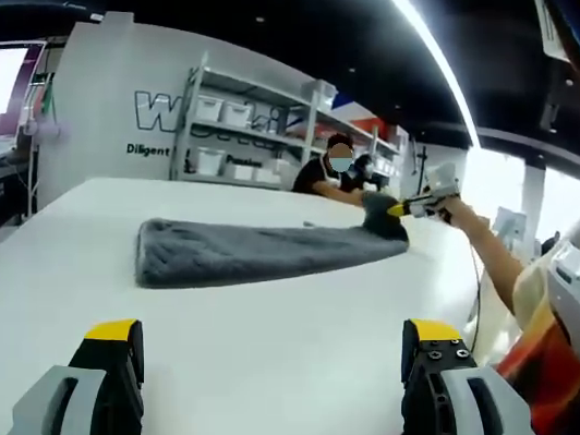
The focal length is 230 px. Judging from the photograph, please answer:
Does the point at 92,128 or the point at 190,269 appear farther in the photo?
the point at 92,128

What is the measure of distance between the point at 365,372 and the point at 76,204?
1.964 ft

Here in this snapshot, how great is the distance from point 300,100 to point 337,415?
9.751 ft

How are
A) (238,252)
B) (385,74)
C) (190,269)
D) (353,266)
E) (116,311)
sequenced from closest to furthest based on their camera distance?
(116,311) < (190,269) < (238,252) < (353,266) < (385,74)

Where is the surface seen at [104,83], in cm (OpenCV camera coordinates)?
(-200.3, -151.6, 159.5)

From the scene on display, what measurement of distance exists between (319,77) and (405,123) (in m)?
2.648

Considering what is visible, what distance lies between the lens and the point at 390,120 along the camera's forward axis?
15.849ft

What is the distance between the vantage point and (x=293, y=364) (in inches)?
5.46

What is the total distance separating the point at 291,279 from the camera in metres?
0.275

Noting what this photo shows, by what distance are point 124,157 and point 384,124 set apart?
5.319 meters

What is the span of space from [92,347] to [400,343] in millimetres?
228

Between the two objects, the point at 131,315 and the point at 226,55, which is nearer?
the point at 131,315

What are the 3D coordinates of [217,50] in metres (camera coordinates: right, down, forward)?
(-0.892, -2.190, 2.335)

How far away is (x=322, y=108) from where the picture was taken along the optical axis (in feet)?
9.551

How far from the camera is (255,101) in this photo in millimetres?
2909

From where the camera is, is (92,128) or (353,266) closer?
(353,266)

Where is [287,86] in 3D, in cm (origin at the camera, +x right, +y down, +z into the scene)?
(-0.8, -198.8, 312.3)

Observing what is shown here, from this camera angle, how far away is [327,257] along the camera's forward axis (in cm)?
32.8

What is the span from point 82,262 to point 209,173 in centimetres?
233.3

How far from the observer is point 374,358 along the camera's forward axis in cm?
15.4

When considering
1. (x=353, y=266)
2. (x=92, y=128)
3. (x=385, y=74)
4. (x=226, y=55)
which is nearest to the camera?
(x=353, y=266)

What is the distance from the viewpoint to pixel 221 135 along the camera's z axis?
2.755 meters

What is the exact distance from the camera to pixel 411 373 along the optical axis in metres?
0.070
